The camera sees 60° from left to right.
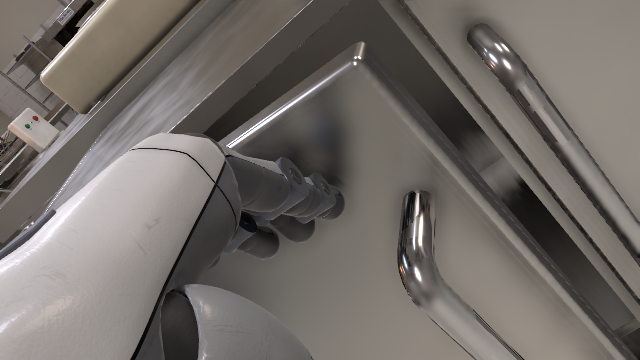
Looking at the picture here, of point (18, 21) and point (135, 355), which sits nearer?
point (135, 355)

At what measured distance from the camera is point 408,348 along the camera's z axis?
29.9 centimetres

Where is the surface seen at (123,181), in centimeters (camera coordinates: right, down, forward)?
(-4.0, 0.0, 11.3)

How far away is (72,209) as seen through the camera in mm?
105

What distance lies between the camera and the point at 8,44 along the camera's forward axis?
6.131 metres

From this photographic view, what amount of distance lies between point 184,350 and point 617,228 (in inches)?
11.02

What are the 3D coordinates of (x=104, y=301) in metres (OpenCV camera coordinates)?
(-0.032, 0.018, 0.083)

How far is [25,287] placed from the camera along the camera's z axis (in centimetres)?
8.0

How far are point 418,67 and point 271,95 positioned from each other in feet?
0.571

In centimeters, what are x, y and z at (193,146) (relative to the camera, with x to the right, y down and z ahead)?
(-3.0, -0.8, 13.1)

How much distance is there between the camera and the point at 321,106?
206mm

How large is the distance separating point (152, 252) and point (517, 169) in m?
0.305

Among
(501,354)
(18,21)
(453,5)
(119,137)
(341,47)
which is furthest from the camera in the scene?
(18,21)

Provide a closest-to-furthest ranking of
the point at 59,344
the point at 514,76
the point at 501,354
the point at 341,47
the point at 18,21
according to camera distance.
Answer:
1. the point at 59,344
2. the point at 501,354
3. the point at 514,76
4. the point at 341,47
5. the point at 18,21

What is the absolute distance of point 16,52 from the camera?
20.271ft

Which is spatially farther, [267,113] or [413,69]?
[413,69]

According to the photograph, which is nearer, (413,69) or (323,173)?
(323,173)

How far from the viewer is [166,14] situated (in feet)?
2.316

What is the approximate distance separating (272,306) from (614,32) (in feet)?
0.765

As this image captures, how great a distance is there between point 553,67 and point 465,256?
0.421ft

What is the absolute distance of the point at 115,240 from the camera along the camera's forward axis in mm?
95

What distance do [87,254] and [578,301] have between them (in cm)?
23.5

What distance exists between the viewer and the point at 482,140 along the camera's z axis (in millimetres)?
690
